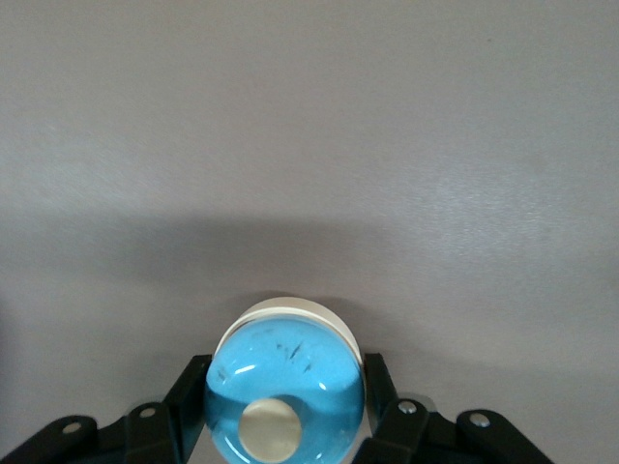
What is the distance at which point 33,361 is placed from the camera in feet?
0.616

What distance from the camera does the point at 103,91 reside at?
0.604 feet

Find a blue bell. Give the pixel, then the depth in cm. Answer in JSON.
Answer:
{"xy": [284, 391], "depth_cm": 11.8}

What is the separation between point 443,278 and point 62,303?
0.613 ft

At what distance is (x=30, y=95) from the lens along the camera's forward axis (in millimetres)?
187

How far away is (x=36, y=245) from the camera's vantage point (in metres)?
0.187

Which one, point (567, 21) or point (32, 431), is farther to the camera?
point (32, 431)

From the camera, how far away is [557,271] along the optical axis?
0.168 m

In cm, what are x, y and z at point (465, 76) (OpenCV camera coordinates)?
(7.1, -7.2, 17.0)

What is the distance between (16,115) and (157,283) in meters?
0.112

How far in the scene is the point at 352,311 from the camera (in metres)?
0.175

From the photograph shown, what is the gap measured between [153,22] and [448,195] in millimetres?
165

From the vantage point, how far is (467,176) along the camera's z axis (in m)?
0.170

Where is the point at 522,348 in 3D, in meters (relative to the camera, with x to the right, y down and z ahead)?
(0.096, 0.052, 0.169)

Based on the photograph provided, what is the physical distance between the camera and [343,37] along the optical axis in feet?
0.573

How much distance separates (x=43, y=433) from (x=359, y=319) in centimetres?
12.1
